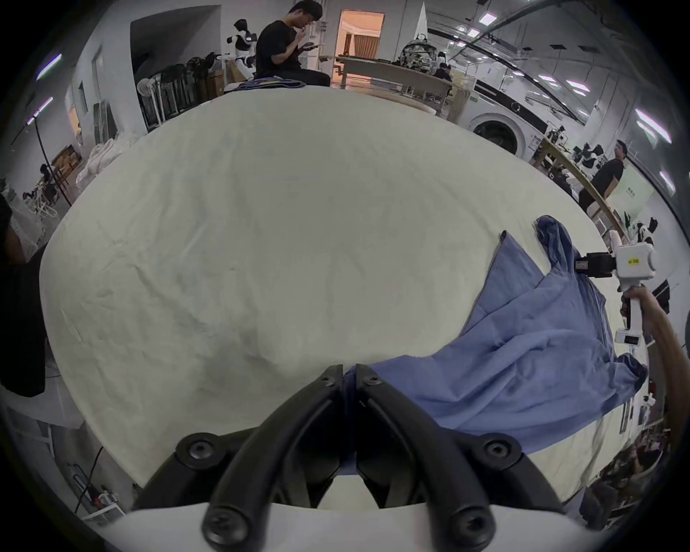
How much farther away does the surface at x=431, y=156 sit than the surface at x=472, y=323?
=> Approximately 0.163m.
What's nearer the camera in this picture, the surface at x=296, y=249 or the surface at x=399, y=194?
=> The surface at x=296, y=249.
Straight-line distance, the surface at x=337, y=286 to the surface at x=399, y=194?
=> Approximately 0.159m.
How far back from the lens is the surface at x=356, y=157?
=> Approximately 0.281m.
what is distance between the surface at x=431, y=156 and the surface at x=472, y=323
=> Approximately 0.331m.
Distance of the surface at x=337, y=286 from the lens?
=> Approximately 0.173m.
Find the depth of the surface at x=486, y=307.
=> Approximately 0.184m.
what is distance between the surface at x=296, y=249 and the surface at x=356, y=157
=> Approximately 0.195m.
